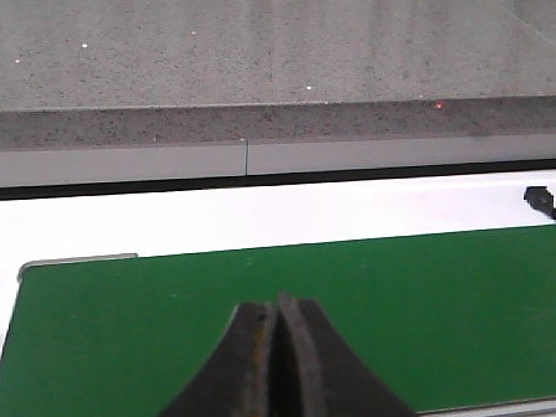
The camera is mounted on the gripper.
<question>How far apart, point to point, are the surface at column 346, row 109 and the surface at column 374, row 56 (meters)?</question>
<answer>0.123 m</answer>
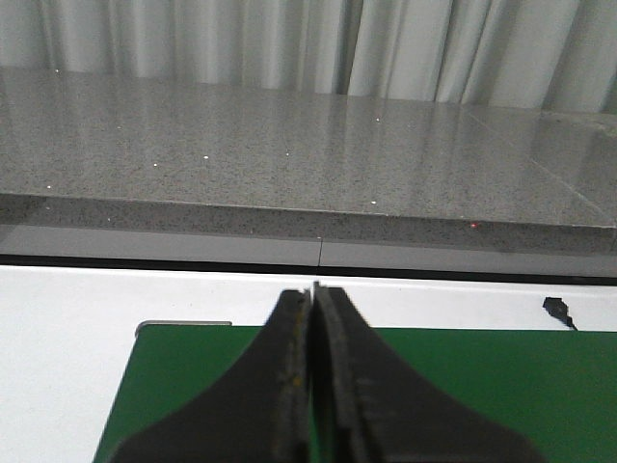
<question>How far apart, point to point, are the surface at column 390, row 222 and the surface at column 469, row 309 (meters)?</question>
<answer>0.142 m</answer>
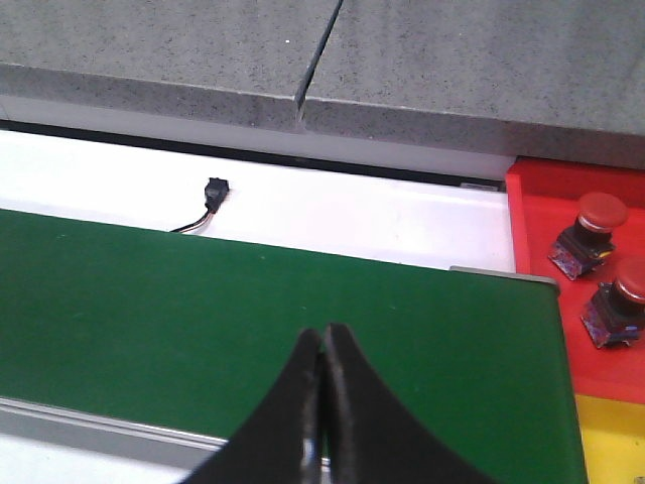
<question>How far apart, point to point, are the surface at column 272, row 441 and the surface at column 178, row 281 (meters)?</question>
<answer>0.310 m</answer>
